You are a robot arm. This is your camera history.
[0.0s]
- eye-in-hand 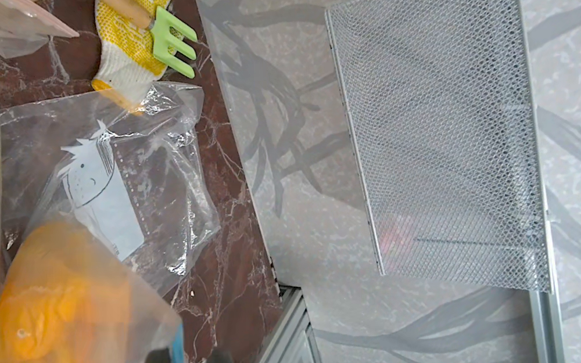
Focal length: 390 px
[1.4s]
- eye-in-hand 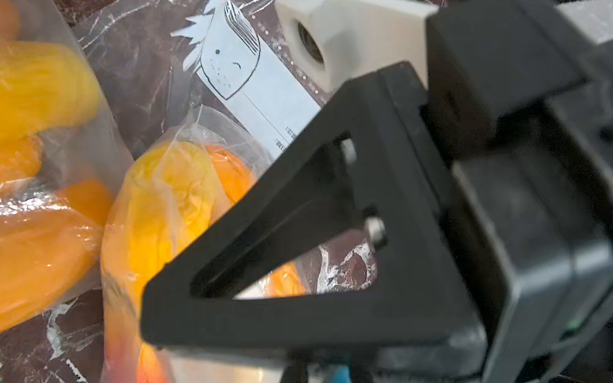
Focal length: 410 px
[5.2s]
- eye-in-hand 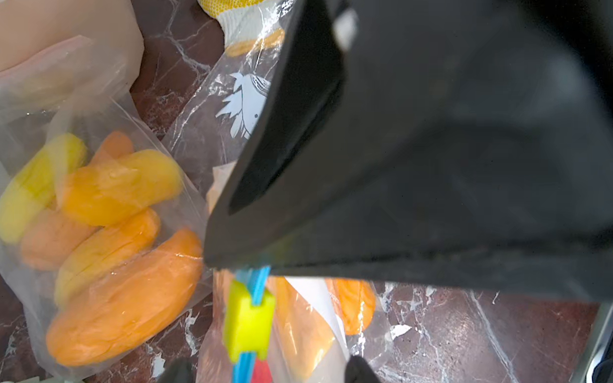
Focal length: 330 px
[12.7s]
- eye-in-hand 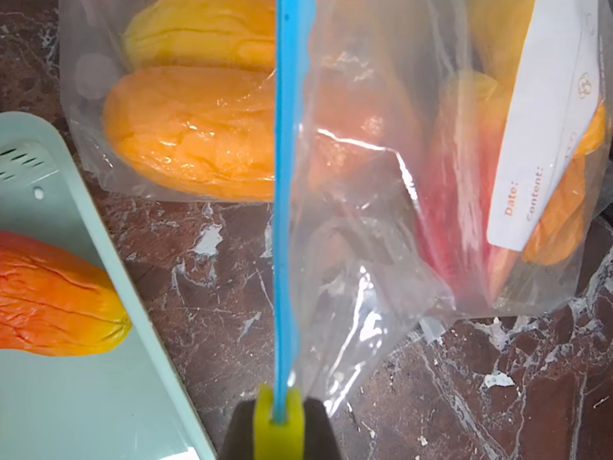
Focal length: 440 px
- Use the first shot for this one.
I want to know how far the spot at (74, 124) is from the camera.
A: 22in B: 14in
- B: 14in
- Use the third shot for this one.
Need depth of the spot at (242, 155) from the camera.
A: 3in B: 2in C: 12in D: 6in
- A: 3in
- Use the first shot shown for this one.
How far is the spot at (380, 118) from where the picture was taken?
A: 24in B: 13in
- A: 24in
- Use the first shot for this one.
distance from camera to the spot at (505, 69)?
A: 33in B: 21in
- B: 21in
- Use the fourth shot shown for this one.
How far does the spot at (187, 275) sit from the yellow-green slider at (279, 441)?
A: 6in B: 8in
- B: 8in
